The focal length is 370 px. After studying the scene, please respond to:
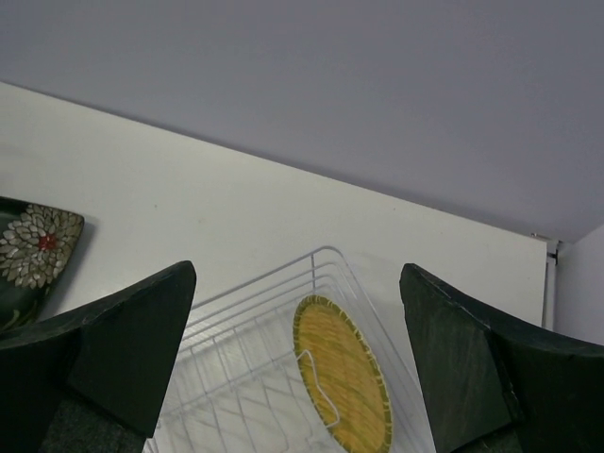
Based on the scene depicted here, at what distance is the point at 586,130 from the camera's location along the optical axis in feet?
1.299

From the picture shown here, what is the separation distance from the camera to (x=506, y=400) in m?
0.068

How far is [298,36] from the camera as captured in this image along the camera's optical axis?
1.348ft

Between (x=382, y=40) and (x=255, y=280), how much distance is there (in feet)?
1.129

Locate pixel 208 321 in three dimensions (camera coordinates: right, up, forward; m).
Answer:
(-0.140, -0.133, 0.510)

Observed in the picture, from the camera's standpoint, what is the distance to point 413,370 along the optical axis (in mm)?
481

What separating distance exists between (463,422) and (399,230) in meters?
0.494

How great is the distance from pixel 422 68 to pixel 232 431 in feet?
1.563

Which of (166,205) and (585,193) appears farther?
(166,205)

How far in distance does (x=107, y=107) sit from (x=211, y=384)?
519mm

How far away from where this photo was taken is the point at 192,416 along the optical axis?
45.8cm

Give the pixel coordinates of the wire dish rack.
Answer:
(236, 377)

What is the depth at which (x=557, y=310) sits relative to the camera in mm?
539

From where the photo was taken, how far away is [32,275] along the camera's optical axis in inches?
20.89

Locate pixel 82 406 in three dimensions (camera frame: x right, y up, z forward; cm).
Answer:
(-4.9, -3.9, 7.8)

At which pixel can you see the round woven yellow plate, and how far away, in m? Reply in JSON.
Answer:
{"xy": [343, 377], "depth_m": 0.401}

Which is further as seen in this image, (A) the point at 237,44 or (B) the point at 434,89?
(A) the point at 237,44

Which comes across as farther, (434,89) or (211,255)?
(211,255)

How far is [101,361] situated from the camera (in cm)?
8.5
